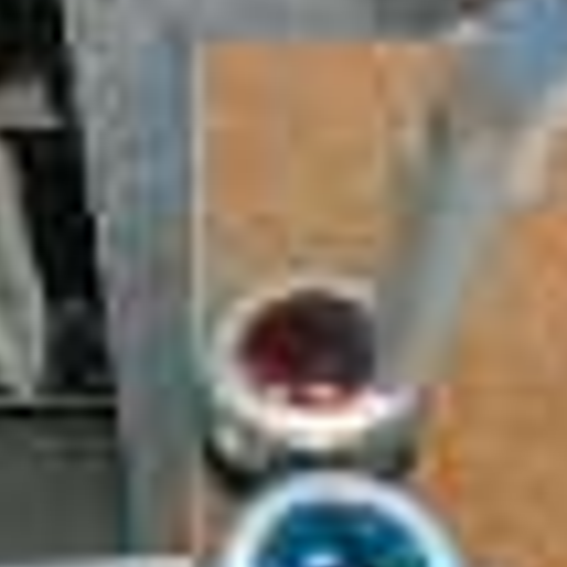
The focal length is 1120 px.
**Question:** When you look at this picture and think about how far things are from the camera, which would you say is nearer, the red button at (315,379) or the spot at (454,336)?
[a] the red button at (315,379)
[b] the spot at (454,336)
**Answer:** a

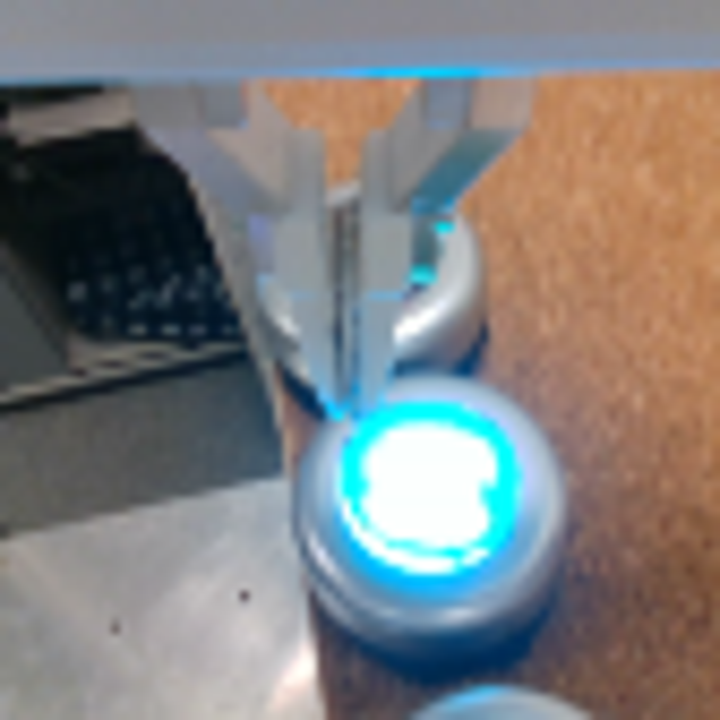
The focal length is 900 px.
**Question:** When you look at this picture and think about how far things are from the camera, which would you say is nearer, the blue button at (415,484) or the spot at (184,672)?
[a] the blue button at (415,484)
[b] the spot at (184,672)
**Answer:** a

